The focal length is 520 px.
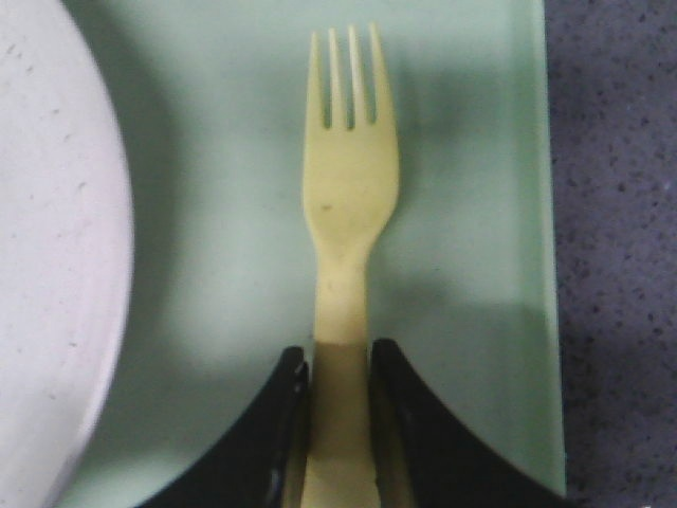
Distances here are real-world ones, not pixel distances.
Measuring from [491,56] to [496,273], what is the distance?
6.2 cm

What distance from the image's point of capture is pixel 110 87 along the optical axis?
0.145 metres

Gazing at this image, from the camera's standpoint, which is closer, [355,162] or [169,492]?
[169,492]

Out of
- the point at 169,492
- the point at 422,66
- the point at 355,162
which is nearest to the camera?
the point at 169,492

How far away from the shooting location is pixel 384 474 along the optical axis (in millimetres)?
97

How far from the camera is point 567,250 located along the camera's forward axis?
147 mm

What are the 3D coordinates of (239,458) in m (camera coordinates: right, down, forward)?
(-0.013, 0.030, 0.072)

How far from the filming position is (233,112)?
0.145 meters

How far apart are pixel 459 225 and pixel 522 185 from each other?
0.020 metres

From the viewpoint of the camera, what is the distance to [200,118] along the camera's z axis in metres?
0.144

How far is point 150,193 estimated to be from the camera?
0.466 feet

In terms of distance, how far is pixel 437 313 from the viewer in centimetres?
14.1

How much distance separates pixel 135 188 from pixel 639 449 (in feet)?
0.504

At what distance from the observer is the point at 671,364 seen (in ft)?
0.477

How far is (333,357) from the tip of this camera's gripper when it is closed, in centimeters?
0.8

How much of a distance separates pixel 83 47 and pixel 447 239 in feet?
0.336

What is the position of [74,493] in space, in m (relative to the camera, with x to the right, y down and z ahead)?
(-0.066, 0.064, 0.133)

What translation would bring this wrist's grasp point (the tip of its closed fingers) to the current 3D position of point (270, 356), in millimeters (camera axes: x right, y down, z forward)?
(-20, -2, 22)

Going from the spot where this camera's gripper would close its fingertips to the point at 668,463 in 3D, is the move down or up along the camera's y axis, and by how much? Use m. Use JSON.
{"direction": "down", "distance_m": 0.028}

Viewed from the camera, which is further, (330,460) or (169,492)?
(330,460)

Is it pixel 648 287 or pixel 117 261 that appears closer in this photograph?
pixel 117 261

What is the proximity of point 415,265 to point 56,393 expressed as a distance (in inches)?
3.72

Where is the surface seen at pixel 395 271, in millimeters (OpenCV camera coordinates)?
(16, 8, 142)

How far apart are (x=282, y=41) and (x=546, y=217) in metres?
0.087

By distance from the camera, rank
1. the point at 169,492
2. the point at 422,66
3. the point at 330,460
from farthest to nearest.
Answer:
the point at 422,66
the point at 330,460
the point at 169,492

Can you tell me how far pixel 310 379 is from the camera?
11.2 centimetres

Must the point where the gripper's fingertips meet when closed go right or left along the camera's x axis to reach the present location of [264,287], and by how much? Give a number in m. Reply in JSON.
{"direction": "left", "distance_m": 0.022}
